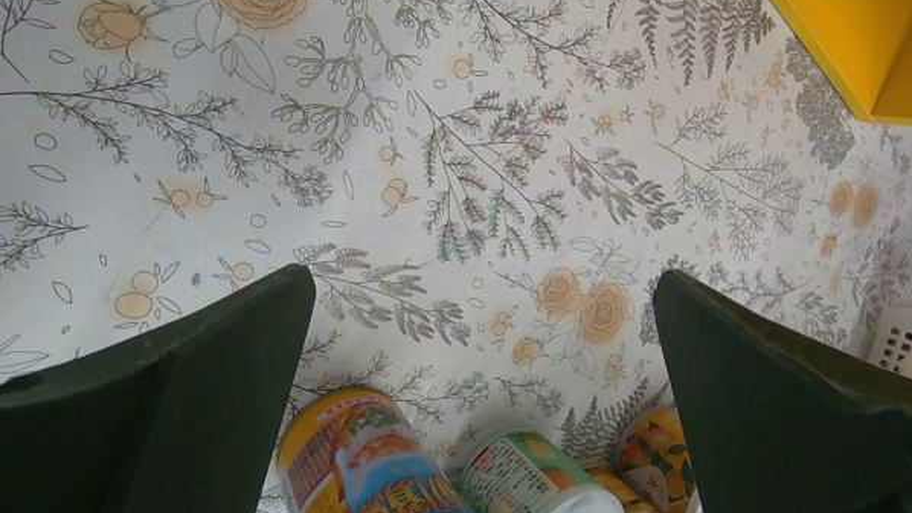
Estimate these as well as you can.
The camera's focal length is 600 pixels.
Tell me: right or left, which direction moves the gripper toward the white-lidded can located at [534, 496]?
right
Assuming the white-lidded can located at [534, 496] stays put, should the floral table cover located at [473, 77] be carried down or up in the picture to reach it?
down
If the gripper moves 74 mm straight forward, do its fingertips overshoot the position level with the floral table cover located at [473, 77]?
no
